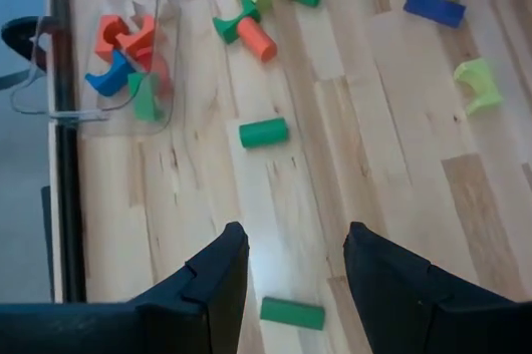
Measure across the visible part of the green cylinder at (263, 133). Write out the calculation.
Physical size ~ 6.2 cm
Edge pixels: (240, 138), (287, 128)
Apparent size = sqrt((287 - 240)**2 + (138 - 128)**2) = 48 px
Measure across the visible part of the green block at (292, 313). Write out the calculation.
Physical size ~ 7.4 cm
Edge pixels: (261, 307), (323, 319)
Apparent size = sqrt((323 - 261)**2 + (319 - 307)**2) = 63 px
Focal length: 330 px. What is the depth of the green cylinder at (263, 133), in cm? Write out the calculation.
Depth = focal length * physical size / apparent size = 330 * 6.2 / 48 = 42.6 cm
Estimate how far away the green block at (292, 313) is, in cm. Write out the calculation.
Depth = focal length * physical size / apparent size = 330 * 7.4 / 63 = 38.8 cm
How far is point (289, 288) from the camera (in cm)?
40.1
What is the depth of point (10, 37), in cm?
49.7
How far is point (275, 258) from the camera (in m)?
0.41
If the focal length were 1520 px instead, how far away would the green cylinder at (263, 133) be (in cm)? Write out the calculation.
Depth = focal length * physical size / apparent size = 1520 * 6.2 / 48 = 196.3 cm
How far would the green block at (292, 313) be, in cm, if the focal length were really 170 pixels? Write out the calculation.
Depth = focal length * physical size / apparent size = 170 * 7.4 / 63 = 20.0 cm
